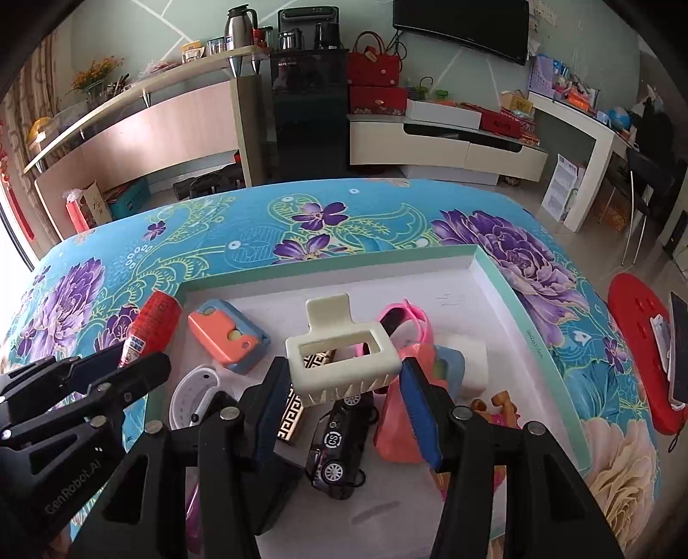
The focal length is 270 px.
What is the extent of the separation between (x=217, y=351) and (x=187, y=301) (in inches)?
3.07

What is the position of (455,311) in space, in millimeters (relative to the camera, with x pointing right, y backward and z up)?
(99, -216, -14)

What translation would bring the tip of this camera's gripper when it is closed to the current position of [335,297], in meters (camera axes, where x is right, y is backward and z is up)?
(-0.005, -0.003, 0.036)

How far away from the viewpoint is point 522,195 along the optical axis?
1347 mm

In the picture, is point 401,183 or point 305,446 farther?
point 401,183

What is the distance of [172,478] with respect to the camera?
51 millimetres

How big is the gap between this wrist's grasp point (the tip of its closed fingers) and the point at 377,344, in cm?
2.1

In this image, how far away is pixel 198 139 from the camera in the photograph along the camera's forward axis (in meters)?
1.065

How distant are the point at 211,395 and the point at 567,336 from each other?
0.306m

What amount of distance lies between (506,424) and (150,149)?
1.725 metres

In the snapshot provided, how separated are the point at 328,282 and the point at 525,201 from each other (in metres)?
1.694

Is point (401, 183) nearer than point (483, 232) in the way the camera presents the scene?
No

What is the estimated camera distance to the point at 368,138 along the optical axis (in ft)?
3.562

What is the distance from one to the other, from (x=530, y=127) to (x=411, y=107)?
3.068 ft

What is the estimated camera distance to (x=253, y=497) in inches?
4.09

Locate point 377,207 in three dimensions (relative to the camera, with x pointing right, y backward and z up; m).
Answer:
(0.044, -0.319, 0.111)

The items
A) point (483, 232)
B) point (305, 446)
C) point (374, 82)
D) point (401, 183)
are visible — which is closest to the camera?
point (305, 446)

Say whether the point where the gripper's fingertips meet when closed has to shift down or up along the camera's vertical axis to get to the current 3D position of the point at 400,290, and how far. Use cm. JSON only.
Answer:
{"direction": "up", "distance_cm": 4.1}

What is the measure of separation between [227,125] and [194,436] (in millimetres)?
1448

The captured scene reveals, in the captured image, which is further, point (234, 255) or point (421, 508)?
point (234, 255)

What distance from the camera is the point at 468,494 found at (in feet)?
0.142

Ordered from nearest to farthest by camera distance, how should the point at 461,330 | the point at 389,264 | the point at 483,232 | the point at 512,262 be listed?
the point at 461,330, the point at 389,264, the point at 512,262, the point at 483,232

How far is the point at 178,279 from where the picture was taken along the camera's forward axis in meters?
0.251

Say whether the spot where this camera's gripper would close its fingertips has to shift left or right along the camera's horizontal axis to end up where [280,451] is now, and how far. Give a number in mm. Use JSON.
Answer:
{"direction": "left", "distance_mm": 41}

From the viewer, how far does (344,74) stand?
2.669 feet

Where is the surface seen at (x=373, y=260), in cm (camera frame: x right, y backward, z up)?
(2.7, -23.1, 3.1)

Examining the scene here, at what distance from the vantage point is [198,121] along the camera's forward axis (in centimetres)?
98.7
